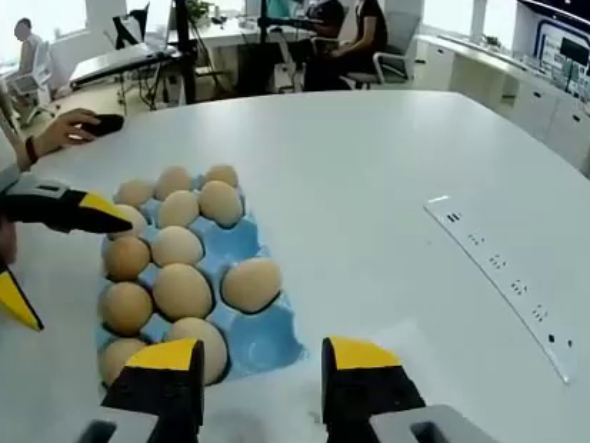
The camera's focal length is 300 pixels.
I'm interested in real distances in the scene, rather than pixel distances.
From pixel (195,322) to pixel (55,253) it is 22 cm.
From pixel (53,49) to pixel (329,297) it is 508 cm.
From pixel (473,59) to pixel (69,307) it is 321 cm.
